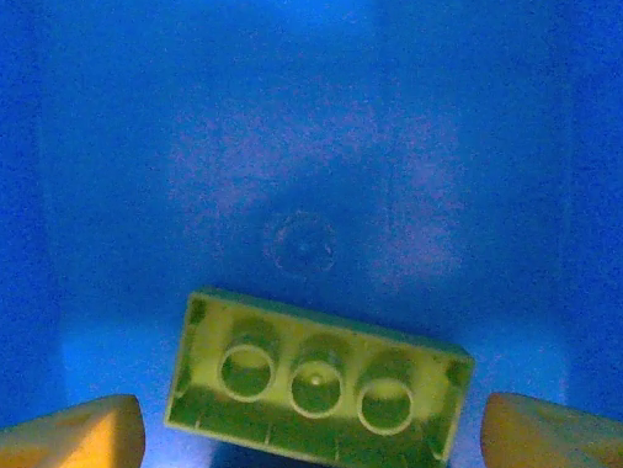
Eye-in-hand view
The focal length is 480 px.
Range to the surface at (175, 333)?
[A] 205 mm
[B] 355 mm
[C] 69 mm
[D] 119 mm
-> D
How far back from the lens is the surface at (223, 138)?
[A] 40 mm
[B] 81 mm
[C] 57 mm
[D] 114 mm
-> D
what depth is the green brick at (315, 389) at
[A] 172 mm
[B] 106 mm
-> B
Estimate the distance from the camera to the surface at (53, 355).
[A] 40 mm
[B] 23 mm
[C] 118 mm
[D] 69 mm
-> C
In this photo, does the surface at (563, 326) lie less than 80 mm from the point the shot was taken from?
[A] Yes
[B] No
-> B
